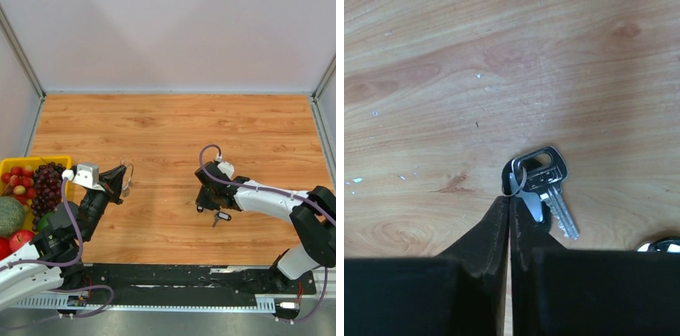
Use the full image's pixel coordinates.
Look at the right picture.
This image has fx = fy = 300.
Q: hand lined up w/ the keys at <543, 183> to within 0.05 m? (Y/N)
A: Y
